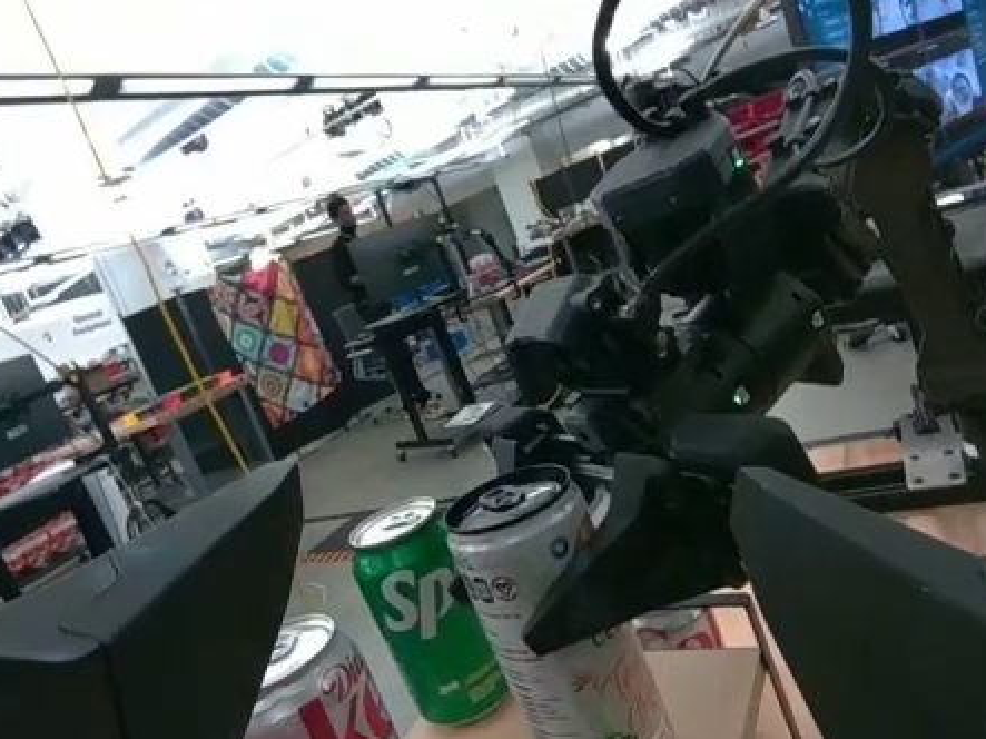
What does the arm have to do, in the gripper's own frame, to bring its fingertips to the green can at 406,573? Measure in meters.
It's 0.037 meters left, 0.182 meters down and 0.233 meters forward in the gripper's frame.
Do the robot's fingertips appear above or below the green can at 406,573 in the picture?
The robot's fingertips appear above the green can at 406,573 in the picture.
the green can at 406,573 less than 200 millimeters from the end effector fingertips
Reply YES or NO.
NO
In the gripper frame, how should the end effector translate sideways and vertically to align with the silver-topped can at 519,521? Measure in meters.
It's 0.014 meters right and 0.089 meters down.
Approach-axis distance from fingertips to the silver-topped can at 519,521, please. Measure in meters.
The silver-topped can at 519,521 is 0.136 meters ahead.
